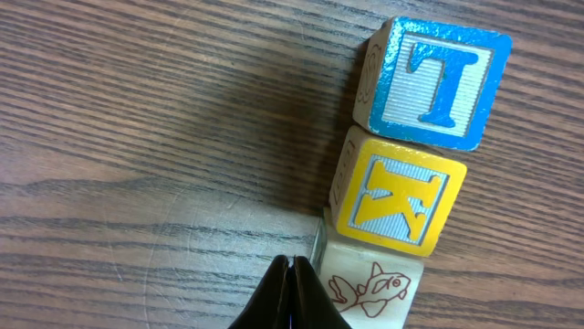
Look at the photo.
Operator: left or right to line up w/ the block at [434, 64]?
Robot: I'm going with right.
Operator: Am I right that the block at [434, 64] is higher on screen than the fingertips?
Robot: Yes.
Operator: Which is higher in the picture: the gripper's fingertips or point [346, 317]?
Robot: The gripper's fingertips are higher in the picture.
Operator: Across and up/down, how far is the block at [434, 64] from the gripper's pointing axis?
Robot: You'd move 3.6 centimetres right and 6.3 centimetres up.
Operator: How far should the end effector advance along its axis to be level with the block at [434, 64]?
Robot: Estimated 0.6 centimetres.
